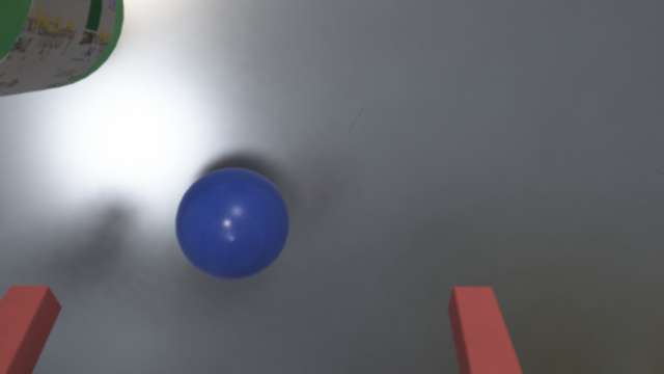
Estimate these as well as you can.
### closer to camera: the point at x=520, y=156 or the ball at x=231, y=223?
The ball at x=231, y=223.

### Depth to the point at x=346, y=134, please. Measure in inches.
8.0 inches.

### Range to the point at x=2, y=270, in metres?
0.187 metres.

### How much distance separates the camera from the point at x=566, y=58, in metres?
0.218 metres.

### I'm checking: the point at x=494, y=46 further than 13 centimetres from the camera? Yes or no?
Yes.

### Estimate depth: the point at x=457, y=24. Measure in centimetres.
20.4 centimetres.

